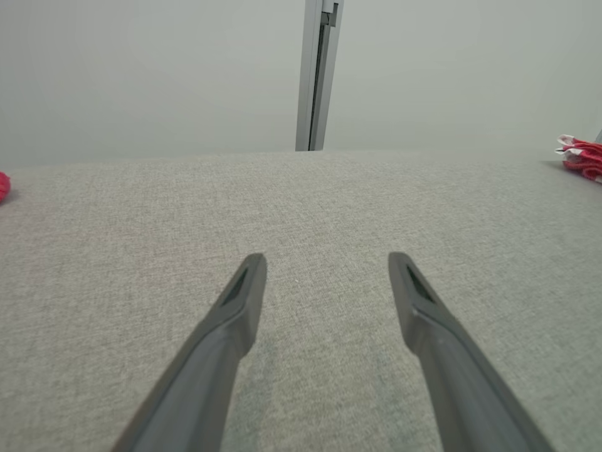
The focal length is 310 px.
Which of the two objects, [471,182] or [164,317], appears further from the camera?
[471,182]

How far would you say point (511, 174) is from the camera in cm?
32.5

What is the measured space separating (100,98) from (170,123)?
10.2cm

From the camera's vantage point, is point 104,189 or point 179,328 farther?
point 104,189

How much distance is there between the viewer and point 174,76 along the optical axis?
51.9 cm

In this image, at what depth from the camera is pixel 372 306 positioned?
0.151 m

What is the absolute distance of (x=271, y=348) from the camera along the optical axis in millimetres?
130

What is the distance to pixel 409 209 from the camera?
23.3 cm

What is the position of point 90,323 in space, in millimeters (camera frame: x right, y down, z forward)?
(-89, 42, 137)

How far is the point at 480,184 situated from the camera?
288 mm

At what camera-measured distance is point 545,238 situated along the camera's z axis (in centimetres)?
21.2

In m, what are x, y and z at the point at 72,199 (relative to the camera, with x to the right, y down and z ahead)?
(-0.155, -0.018, 0.226)

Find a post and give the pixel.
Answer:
(315, 76)

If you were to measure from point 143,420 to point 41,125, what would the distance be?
1.982ft

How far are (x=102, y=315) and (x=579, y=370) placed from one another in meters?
0.219

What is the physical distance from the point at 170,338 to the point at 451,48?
2.467 feet

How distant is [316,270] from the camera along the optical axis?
169 millimetres

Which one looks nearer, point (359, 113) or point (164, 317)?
point (164, 317)
